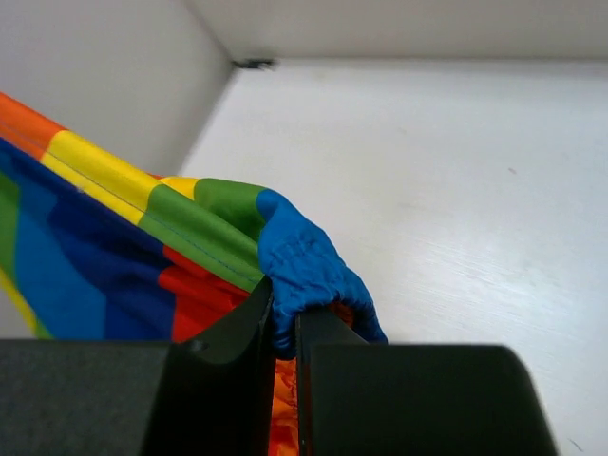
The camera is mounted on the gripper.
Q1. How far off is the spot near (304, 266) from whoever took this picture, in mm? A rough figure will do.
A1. 116 mm

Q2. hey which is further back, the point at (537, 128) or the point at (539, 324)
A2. the point at (537, 128)

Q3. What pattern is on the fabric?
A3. Multicoloured rainbow stripes

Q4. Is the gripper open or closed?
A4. The gripper looks closed, with its jaws pinching what's between them.

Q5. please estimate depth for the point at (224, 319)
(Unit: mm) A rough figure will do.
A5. 92 mm

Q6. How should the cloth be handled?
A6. Keep a firm grip on its edge and move it slowly so it doesn't slip or snag.

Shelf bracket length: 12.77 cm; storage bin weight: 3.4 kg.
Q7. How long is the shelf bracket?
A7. The shelf bracket is 12.77 cm long.

